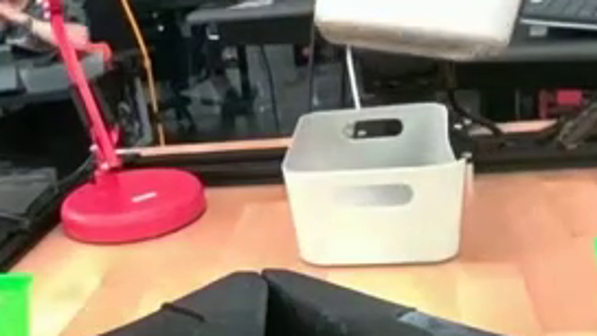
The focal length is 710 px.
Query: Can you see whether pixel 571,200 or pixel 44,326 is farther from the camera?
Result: pixel 571,200
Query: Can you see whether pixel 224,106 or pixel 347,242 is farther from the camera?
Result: pixel 224,106
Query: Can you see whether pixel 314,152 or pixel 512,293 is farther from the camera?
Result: pixel 314,152
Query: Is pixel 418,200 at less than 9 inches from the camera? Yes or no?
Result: no
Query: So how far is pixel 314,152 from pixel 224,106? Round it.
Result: 92 inches
